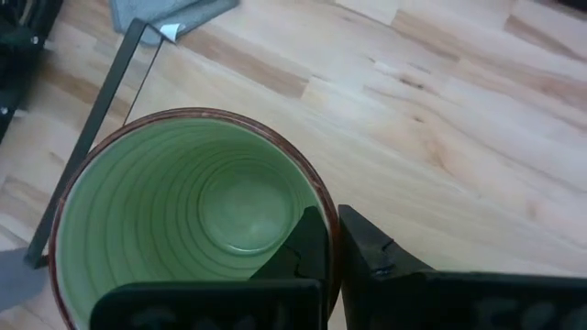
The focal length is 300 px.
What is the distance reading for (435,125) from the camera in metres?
0.351

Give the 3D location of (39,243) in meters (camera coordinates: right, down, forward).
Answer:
(-0.191, 0.057, 0.221)

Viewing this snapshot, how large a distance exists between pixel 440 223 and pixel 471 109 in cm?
20.1

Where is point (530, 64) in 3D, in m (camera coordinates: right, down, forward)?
(0.269, -0.116, 0.335)

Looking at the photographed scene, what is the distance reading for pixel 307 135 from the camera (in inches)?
8.85

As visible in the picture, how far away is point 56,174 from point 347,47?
0.442 meters

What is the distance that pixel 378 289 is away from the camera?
59 mm

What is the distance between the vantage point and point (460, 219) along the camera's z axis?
0.208m

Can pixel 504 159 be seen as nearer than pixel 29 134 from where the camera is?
Yes

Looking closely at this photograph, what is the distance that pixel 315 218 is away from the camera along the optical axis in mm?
93

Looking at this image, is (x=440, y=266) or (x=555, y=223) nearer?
(x=440, y=266)

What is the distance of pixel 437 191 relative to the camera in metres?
0.210

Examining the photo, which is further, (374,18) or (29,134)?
(29,134)

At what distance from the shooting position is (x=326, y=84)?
1.213ft

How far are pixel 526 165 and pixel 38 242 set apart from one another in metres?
0.474

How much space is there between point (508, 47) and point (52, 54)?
1.981 feet

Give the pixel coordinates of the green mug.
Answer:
(197, 211)

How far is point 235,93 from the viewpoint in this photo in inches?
9.17
